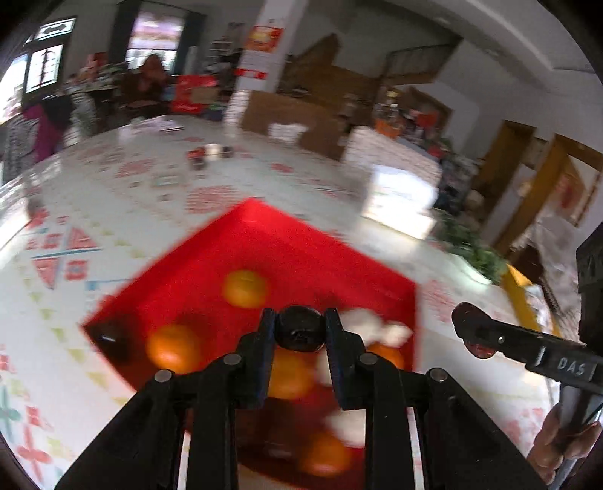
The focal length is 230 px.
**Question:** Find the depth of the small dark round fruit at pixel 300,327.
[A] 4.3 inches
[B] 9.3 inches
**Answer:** A

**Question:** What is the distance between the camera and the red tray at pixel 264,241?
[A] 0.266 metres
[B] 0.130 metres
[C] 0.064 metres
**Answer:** A

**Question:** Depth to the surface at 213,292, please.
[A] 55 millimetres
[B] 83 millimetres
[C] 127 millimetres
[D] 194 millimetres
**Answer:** D

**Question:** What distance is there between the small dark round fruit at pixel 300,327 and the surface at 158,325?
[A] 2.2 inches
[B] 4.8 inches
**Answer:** B

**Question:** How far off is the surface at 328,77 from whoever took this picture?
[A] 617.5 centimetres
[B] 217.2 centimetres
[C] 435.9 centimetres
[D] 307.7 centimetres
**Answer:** D

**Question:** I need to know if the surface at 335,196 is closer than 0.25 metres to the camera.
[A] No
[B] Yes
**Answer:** A

